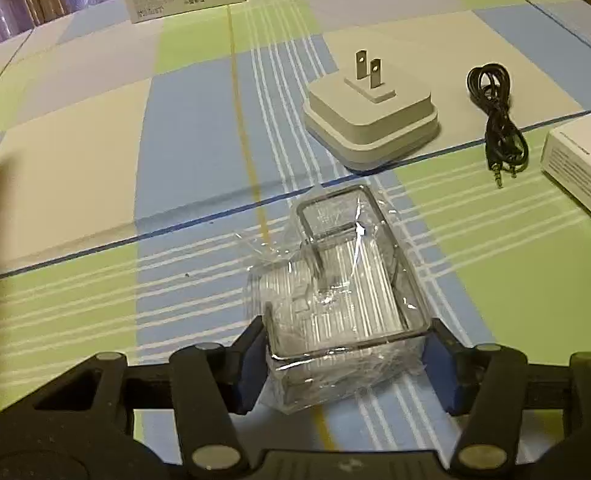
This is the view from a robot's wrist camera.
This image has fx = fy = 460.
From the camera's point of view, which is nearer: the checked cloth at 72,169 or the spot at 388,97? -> The spot at 388,97
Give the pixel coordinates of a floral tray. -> Floral tray not found
